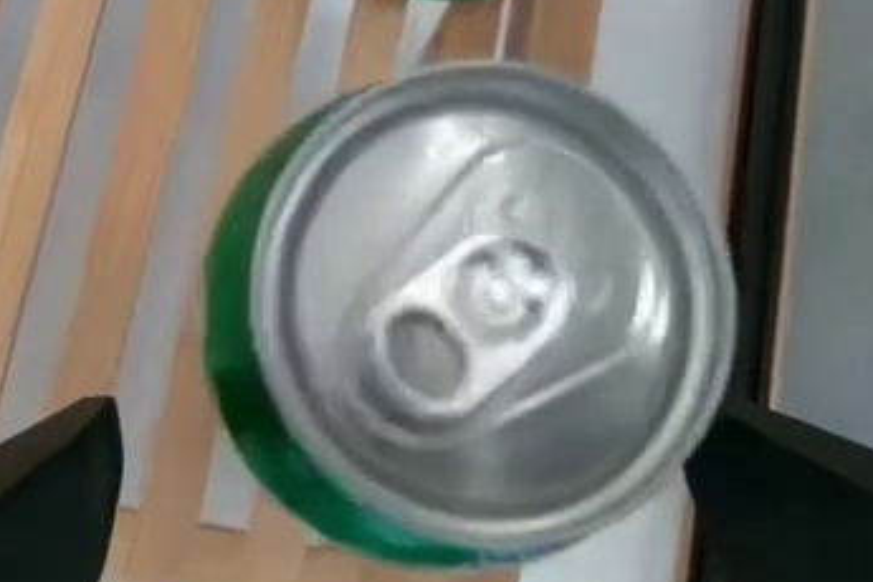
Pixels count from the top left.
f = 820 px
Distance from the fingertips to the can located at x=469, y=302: 0.031 m.
